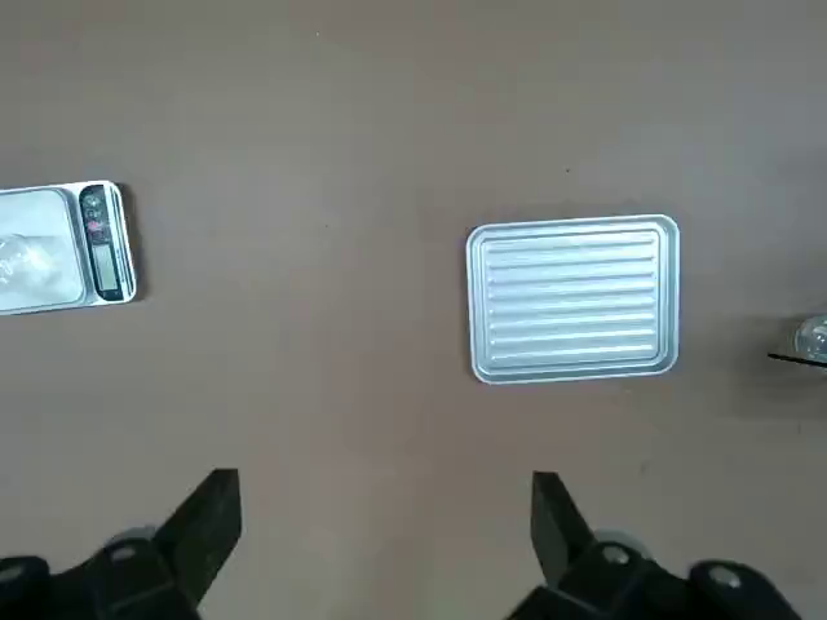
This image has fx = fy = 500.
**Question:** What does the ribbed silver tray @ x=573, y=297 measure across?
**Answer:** 25.7 cm

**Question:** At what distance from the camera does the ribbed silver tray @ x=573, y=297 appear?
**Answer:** 62.2 cm

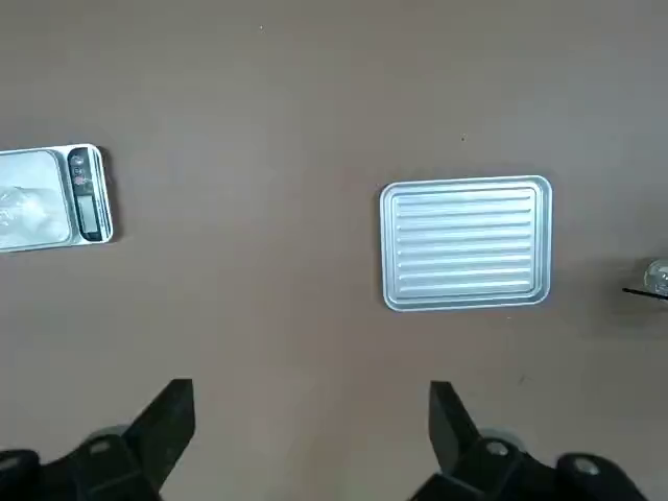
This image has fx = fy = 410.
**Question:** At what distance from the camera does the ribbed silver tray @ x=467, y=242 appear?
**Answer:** 62.3 cm

